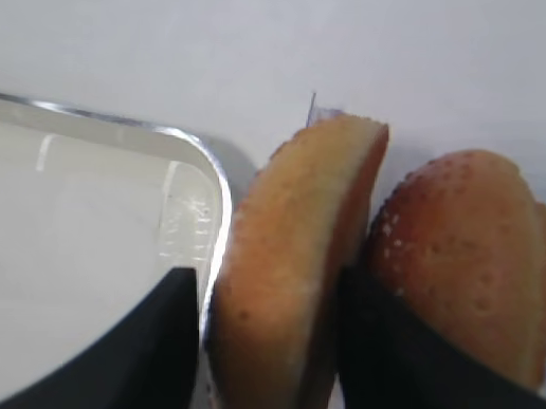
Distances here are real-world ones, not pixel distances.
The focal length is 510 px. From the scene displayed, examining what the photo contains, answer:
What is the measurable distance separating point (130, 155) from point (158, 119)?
19 mm

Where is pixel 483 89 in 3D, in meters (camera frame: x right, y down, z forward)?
(0.077, -0.042, 0.191)

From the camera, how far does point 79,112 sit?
0.196 meters

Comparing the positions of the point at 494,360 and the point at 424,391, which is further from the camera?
the point at 494,360

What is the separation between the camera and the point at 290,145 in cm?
11.9

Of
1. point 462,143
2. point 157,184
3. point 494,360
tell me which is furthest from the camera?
point 157,184

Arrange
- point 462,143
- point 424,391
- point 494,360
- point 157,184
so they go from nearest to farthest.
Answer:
point 424,391
point 494,360
point 462,143
point 157,184

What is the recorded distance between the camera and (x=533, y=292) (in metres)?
0.101

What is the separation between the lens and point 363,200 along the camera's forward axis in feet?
0.375

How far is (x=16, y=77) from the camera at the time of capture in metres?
0.227

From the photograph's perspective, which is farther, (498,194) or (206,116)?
(206,116)

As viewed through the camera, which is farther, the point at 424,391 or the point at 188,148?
the point at 188,148

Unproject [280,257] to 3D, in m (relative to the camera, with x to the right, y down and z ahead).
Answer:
(0.002, 0.010, 0.099)

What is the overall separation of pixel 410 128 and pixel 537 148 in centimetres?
4.4

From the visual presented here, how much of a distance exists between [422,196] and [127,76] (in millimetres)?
146

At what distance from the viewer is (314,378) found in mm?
107

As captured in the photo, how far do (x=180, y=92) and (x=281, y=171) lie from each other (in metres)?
0.118

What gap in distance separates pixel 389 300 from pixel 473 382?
28 mm

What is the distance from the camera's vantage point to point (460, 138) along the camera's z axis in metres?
0.192

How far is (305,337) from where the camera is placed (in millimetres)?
98

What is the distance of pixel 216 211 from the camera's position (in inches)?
8.17

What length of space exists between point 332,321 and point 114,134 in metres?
0.133

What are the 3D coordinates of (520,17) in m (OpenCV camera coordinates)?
(0.090, -0.068, 0.189)
